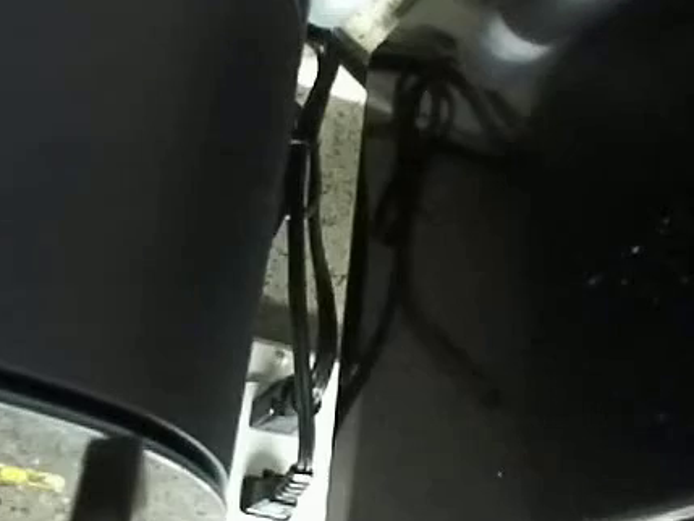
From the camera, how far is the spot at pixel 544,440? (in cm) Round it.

about 36 cm

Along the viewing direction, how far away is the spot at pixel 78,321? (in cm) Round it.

about 24 cm

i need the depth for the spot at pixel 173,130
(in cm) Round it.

about 28 cm

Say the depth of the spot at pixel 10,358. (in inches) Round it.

about 9 in

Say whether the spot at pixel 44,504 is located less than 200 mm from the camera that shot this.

nope

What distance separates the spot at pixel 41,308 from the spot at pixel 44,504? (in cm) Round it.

about 7 cm

